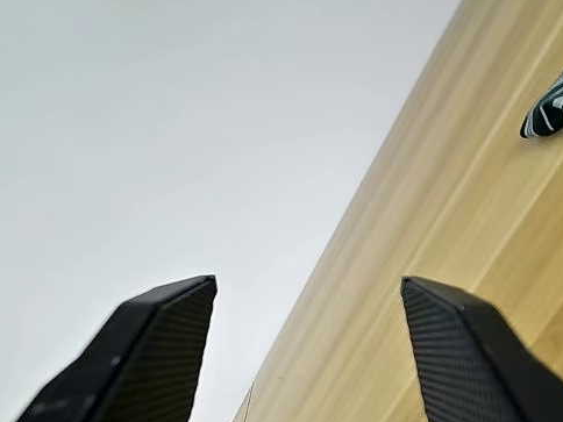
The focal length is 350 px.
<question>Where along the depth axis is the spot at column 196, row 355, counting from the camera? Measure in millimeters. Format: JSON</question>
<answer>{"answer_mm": 86}</answer>
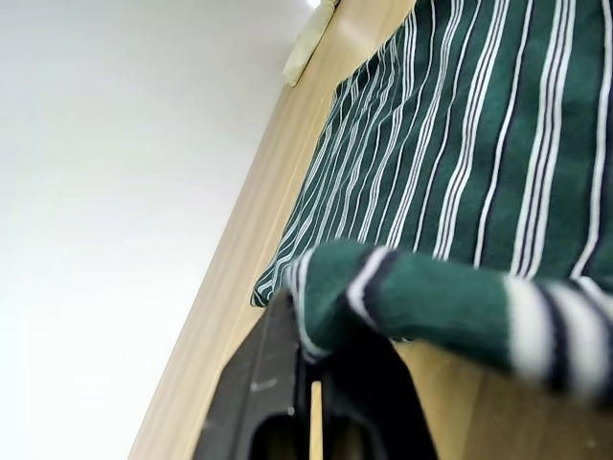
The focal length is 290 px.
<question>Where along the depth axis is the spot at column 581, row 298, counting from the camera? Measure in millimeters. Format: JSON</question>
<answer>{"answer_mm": 68}</answer>
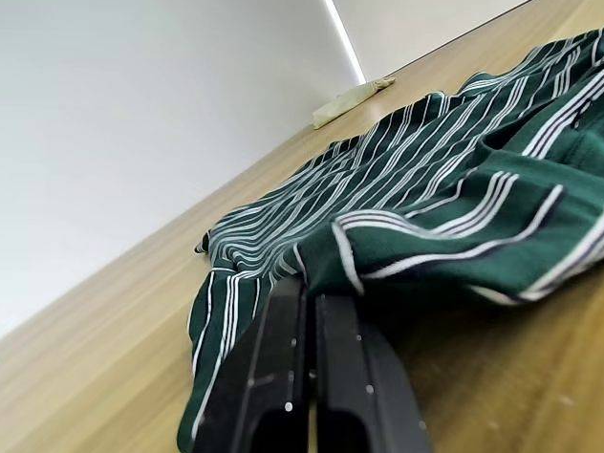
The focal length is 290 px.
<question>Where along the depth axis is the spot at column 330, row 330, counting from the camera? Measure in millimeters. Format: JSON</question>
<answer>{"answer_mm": 64}</answer>
